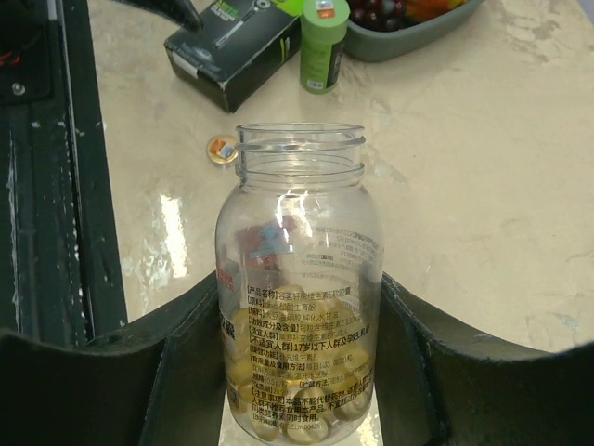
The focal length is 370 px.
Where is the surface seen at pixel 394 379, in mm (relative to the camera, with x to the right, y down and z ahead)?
(23, 39, 94)

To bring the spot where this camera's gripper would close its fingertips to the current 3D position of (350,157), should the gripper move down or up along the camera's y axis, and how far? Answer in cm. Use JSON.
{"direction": "up", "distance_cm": 3.7}

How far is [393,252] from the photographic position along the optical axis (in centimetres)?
40.8

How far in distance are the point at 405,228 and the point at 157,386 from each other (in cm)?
38.5

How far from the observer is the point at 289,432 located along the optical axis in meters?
0.102

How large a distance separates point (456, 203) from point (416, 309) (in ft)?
1.208

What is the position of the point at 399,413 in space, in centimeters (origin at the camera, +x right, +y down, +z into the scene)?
(2.3, 4.5, 8.9)

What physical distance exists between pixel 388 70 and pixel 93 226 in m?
0.416

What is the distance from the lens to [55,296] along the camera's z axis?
1.229ft

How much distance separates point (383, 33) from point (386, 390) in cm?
42.8

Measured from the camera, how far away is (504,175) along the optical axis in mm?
445

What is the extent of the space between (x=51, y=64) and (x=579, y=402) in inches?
23.67

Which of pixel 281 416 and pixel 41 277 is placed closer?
pixel 281 416

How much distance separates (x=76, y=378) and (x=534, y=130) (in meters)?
0.554

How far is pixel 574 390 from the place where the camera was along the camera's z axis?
38mm

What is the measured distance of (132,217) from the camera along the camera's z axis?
0.409m

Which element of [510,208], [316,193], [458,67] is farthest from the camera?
[458,67]

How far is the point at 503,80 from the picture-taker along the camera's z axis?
0.491m

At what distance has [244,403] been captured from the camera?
0.351 ft

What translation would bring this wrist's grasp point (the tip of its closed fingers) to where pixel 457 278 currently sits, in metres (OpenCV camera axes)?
(0.170, 0.037, 0.252)

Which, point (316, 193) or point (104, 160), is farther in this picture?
point (104, 160)

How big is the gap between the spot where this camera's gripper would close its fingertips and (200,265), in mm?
271

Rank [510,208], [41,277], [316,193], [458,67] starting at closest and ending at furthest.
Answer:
[316,193]
[41,277]
[510,208]
[458,67]

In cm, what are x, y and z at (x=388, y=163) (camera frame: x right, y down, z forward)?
(10.2, -8.0, 44.3)

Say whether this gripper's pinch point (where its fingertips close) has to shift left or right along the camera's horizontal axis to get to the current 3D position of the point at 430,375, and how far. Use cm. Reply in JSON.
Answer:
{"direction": "right", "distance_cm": 2.6}

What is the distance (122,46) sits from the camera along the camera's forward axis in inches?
19.01

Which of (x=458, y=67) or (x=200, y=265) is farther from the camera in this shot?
(x=458, y=67)
